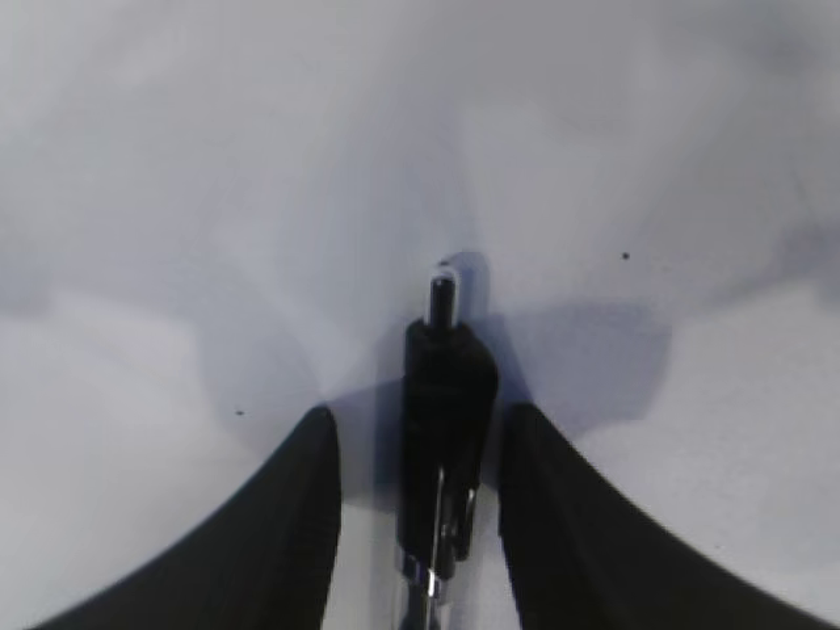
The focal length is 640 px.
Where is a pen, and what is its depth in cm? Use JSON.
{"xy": [450, 374], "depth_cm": 10.5}
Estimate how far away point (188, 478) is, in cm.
12.5
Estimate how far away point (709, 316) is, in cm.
11.2
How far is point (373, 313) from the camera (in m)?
0.112
